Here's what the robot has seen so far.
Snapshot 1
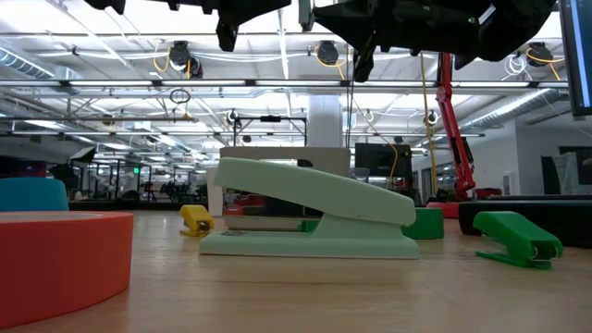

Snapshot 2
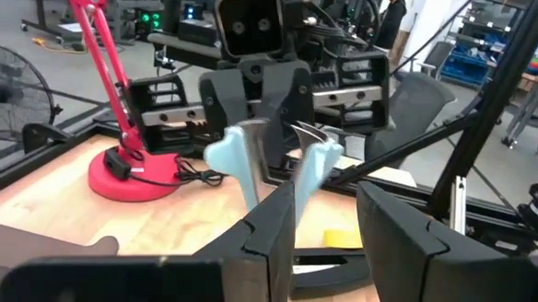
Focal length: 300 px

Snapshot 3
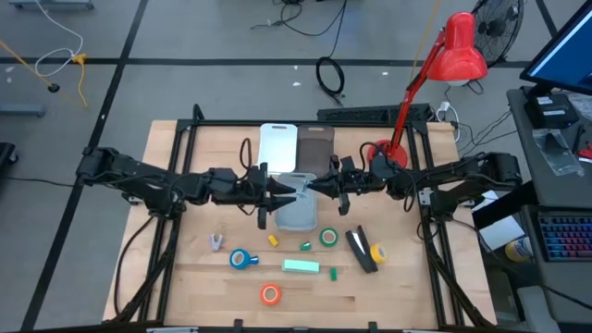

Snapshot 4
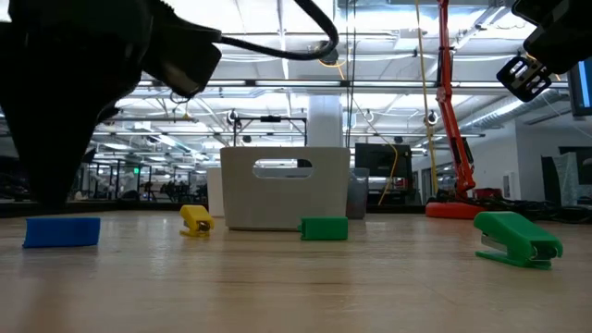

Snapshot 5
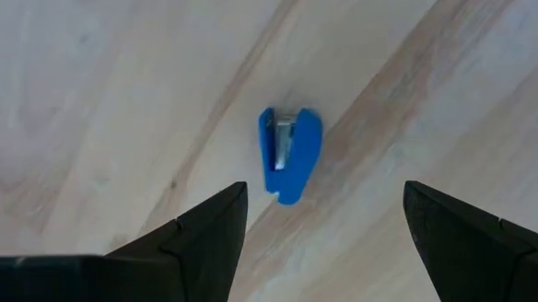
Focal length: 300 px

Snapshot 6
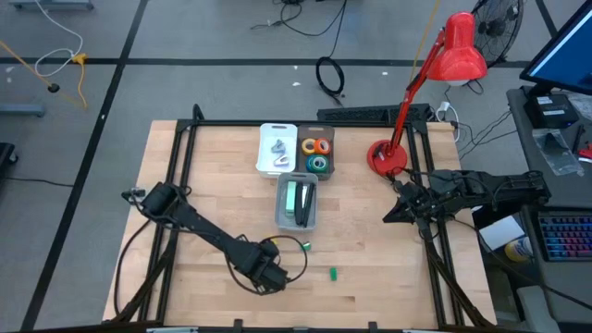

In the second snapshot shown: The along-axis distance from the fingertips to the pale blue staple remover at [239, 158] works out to 1.1 in.
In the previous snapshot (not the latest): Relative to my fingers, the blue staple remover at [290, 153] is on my left.
